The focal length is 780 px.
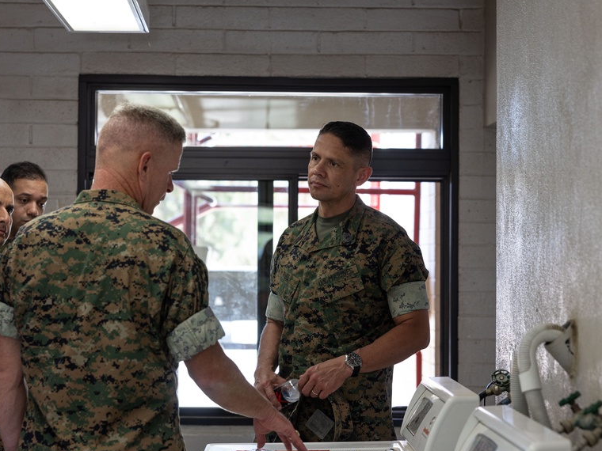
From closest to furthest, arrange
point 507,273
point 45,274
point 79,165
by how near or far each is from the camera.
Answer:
1. point 45,274
2. point 507,273
3. point 79,165

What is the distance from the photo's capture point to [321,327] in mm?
2479

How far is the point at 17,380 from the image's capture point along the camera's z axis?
1777 millimetres

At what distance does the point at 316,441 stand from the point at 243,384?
2.53ft

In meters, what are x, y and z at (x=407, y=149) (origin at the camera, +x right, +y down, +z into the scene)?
(0.57, -0.41, 4.25)

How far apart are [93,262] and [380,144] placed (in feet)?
9.26

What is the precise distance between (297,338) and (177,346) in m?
0.89

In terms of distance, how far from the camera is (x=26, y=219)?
311 cm

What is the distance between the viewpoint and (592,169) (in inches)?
65.6

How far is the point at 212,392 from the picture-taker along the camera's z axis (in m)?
1.75

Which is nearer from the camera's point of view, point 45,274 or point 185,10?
point 45,274

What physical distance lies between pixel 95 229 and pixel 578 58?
1123 mm

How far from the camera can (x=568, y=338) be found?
1.78 metres

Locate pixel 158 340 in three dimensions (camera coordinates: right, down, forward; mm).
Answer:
(-309, 249, 1690)

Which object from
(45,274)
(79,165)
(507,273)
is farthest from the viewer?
(79,165)

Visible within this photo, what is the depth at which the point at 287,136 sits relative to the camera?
14.0 ft

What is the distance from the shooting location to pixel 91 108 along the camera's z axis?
417cm

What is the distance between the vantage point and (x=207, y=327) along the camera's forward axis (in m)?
1.67

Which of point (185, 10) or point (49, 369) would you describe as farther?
point (185, 10)

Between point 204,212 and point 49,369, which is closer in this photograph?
point 49,369

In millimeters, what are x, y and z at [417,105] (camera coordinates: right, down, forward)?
(631, -653, 4290)

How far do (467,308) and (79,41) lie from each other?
2510 mm

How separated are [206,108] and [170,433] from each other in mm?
2775
